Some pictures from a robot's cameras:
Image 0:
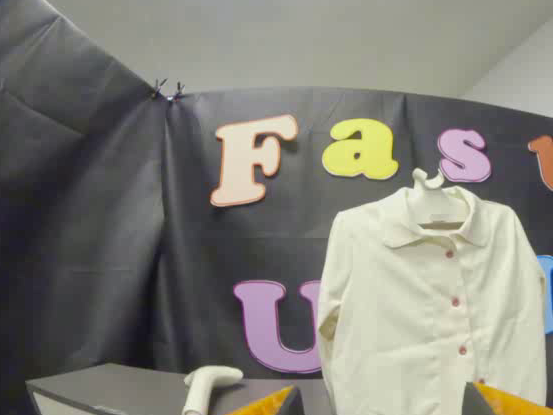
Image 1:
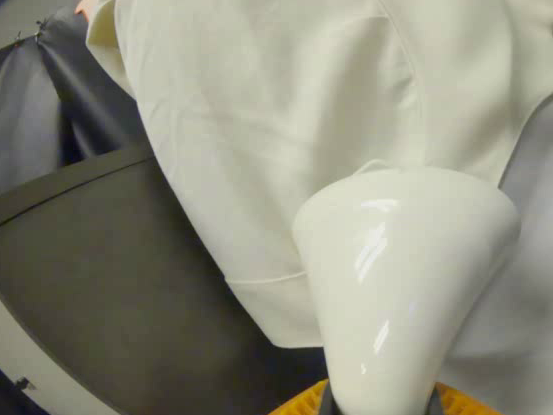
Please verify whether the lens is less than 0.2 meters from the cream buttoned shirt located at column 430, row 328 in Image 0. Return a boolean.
false
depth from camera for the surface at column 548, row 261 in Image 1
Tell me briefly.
Looks like 0.128 meters.
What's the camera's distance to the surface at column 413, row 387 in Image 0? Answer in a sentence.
Its depth is about 0.468 meters.
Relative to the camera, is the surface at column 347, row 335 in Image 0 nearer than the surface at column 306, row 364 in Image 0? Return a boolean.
true
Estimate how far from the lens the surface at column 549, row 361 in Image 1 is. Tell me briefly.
Somewhere near 0.121 meters.
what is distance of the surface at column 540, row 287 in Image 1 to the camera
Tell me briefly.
Depth: 0.129 meters.
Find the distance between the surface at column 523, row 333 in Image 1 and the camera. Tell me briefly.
Maybe 0.132 meters.
